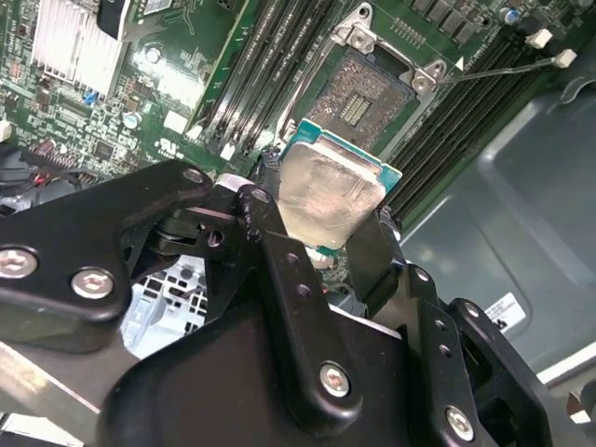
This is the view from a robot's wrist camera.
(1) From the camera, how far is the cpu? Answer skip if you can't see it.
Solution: Somewhere near 5.7 inches.
